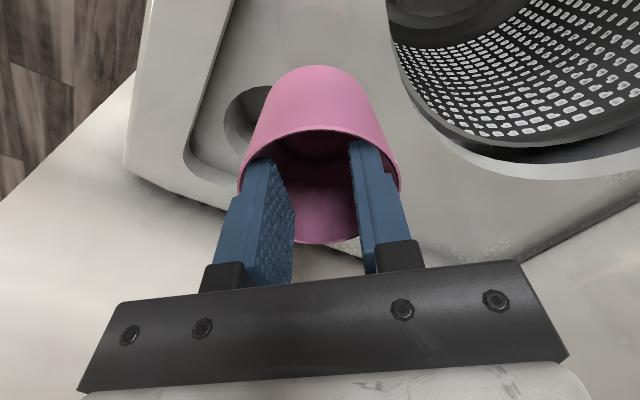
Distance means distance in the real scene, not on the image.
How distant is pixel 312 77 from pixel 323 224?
71 millimetres

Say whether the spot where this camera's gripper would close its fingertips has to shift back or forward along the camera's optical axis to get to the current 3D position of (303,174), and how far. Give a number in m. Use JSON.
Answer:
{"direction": "forward", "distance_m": 0.046}

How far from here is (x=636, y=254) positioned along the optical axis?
286 mm

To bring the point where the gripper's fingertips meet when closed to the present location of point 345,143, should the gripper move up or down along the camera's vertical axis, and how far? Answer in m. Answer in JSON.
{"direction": "up", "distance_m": 0.026}

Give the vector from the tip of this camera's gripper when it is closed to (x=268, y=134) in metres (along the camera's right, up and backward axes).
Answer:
(-0.018, 0.016, 0.024)

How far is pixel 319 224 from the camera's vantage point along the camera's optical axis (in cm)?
15.5

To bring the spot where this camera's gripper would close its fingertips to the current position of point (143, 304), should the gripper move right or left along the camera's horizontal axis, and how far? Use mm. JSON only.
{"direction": "left", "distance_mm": 43}

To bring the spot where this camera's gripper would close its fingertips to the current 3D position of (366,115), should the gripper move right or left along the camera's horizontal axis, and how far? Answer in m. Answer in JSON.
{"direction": "right", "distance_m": 0.019}

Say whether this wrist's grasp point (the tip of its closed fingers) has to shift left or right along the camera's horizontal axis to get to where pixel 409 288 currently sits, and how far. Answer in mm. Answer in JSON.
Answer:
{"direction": "right", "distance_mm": 19}

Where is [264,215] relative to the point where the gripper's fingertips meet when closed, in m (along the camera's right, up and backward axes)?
(-0.018, -0.013, 0.033)

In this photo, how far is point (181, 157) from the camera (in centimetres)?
23.9

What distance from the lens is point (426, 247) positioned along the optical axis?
0.364 m

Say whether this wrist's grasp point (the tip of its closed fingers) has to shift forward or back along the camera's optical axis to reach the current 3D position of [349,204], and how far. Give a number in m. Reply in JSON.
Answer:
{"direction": "forward", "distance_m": 0.027}

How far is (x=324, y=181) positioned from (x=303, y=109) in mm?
68

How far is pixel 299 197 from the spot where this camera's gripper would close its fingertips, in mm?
36

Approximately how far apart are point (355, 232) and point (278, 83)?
83 mm

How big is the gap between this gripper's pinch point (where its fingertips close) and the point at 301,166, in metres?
0.052

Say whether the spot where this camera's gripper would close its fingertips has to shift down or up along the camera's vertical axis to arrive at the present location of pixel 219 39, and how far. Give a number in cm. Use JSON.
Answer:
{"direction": "up", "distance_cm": 9.0}

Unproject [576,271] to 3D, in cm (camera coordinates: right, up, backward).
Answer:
(27.7, -7.7, -32.2)

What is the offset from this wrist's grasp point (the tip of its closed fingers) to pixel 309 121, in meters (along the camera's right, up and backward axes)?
(-0.003, 0.020, 0.028)
